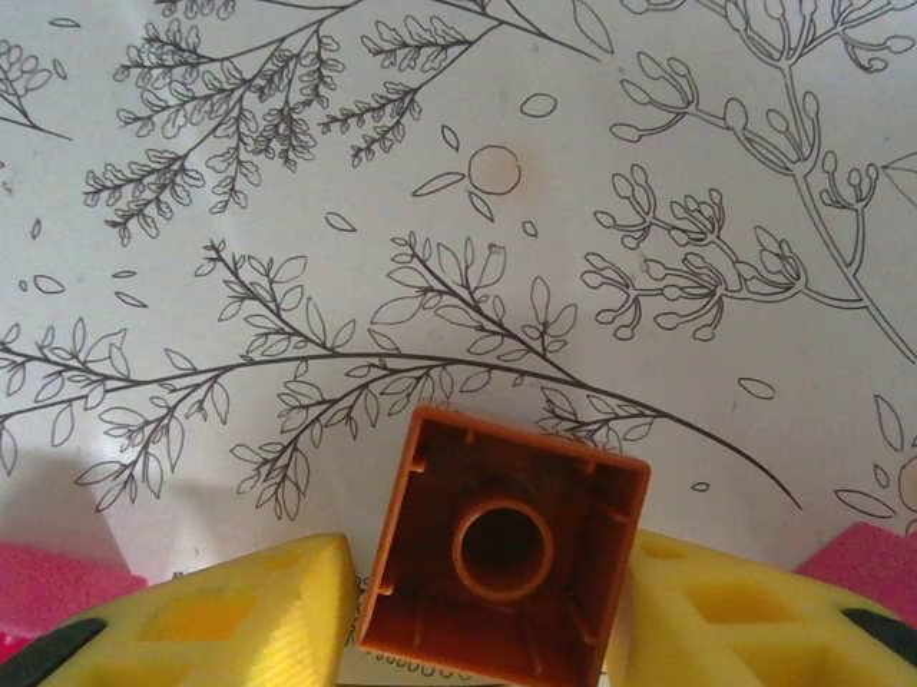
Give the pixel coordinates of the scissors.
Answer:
no scissors in this image
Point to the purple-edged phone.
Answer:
not visible
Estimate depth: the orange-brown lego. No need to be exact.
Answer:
9 cm
